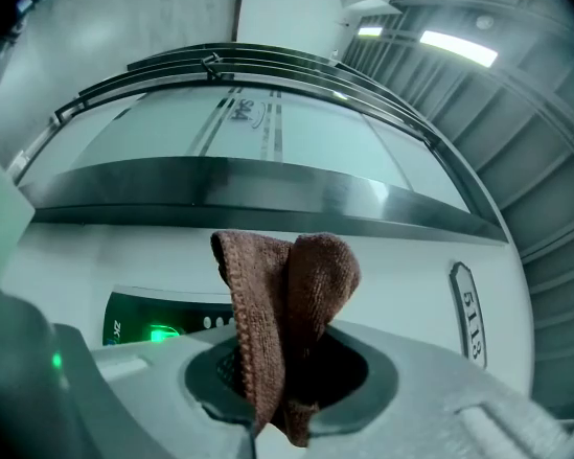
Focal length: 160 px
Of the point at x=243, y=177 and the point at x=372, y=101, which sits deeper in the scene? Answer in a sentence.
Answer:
When the point at x=243, y=177 and the point at x=372, y=101 are compared by camera distance, the farther is the point at x=372, y=101.
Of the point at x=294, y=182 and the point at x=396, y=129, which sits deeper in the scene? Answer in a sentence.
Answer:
When the point at x=294, y=182 and the point at x=396, y=129 are compared by camera distance, the farther is the point at x=396, y=129.
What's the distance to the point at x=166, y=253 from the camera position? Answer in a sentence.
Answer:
The image puts the point at x=166, y=253 at a depth of 14.5 centimeters.
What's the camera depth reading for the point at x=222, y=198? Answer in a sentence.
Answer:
Along the camera's viewing axis, the point at x=222, y=198 is 15.6 centimeters out.
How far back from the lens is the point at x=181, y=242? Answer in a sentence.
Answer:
Measured from the camera, the point at x=181, y=242 is 15.5 centimeters away.
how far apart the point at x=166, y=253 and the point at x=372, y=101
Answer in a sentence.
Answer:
The distance of the point at x=166, y=253 from the point at x=372, y=101 is about 103.7 centimeters.
